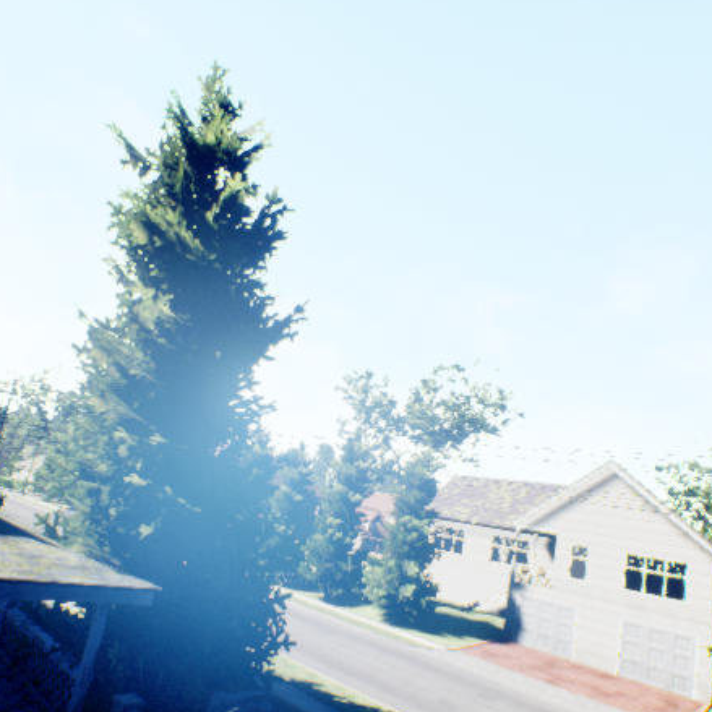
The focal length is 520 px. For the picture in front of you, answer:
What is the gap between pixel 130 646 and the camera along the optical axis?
34.1 ft

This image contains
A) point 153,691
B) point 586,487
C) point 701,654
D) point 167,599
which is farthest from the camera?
point 586,487

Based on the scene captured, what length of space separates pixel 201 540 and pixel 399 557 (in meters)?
21.3

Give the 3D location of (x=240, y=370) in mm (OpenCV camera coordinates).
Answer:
(-2785, 397, 12260)

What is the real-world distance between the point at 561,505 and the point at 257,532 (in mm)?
23287

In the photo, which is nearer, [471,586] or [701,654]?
[701,654]

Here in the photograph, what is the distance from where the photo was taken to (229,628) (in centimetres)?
1074

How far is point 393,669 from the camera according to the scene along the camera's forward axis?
19.2m

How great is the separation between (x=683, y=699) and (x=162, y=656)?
1007 inches

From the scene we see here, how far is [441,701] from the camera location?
1640 cm

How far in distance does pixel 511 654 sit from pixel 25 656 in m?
24.6

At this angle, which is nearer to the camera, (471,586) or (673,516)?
(673,516)

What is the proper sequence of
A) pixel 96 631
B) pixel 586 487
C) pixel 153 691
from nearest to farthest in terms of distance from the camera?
1. pixel 96 631
2. pixel 153 691
3. pixel 586 487

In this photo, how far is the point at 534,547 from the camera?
1349 inches

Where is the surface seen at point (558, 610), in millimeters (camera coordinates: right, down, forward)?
(11573, 14724, 29178)

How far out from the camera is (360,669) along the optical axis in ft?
59.6

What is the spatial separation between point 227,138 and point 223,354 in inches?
234

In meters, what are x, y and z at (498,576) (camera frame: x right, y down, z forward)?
(10.24, 16.09, 36.74)

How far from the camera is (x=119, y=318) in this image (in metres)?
11.2

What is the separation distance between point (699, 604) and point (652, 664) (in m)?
3.83

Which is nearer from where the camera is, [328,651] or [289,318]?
[289,318]

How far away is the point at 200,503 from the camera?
1134 cm

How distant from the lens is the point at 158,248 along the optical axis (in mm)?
11983
